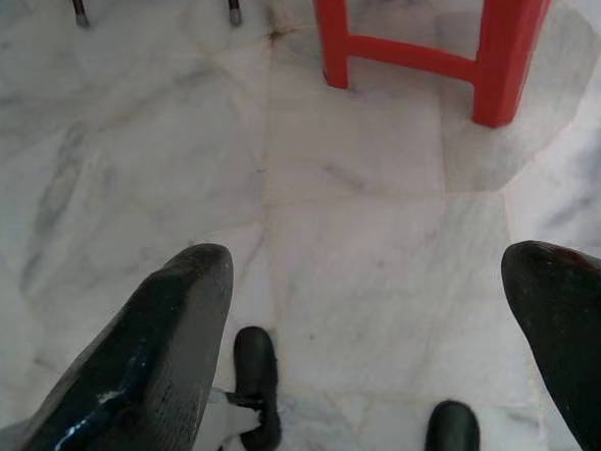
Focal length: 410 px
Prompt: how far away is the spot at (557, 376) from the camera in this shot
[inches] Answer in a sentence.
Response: The z-distance from the camera to the spot at (557, 376) is 3.2 in.

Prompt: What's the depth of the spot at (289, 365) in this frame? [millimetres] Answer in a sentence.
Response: The camera sees the spot at (289, 365) at a depth of 678 mm.

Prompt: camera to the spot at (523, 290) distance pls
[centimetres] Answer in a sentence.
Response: Relative to the camera, the spot at (523, 290) sits at a depth of 9.2 cm.

